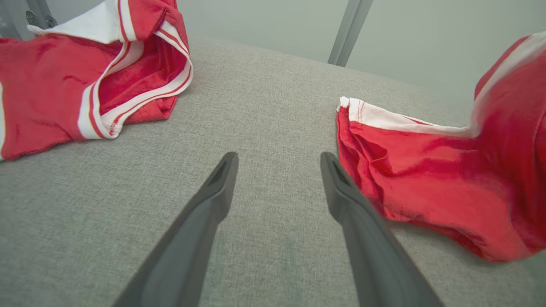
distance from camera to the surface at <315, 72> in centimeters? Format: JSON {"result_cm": 34.6}
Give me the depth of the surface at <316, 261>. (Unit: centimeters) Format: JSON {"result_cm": 14.3}
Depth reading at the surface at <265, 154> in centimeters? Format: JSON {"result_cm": 19.5}
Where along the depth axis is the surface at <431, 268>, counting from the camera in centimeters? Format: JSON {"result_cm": 15.0}
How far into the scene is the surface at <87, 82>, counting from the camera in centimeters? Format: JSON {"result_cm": 19.2}
